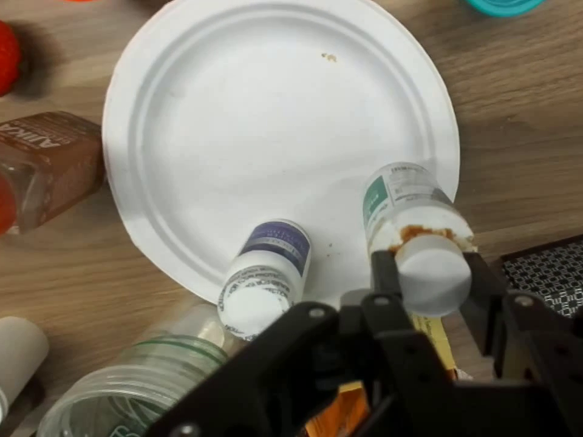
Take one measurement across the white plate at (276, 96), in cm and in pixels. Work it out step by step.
Actual size ≈ 21.5 cm
Edges: (105, 153), (458, 153)
Apparent size = 458 - 105 = 353 px
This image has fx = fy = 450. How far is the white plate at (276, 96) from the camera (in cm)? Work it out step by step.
Depth = focal length · actual size / apparent size = 450 · 21.5 / 353 = 27.4 cm
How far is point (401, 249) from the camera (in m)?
0.16
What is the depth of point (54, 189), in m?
0.24
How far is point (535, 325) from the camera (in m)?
0.11
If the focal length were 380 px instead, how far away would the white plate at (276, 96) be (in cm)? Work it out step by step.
Depth = focal length · actual size / apparent size = 380 · 21.5 / 353 = 23.1 cm
